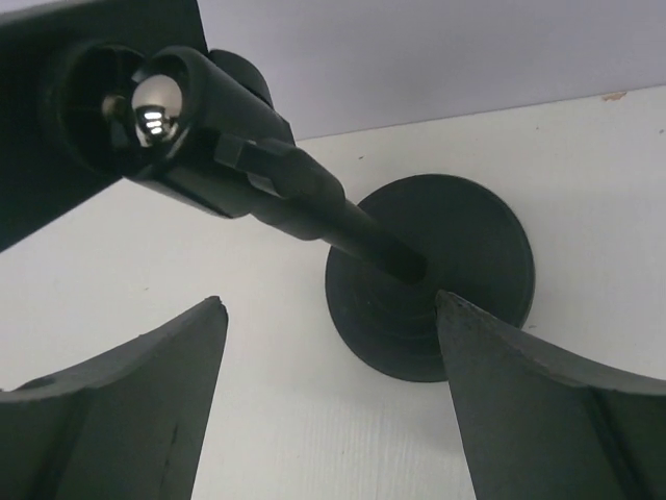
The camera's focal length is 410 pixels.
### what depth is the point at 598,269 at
18.6 centimetres

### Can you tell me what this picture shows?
A close view of a black device with a rod and a shiny metal ball, above a round black disc on a white surface, with two dark gripper fingers at the bottom.

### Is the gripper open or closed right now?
The gripper is open.

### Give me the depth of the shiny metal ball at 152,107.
7.7 centimetres

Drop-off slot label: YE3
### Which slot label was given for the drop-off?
YE3

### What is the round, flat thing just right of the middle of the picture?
A black disc, perhaps a base

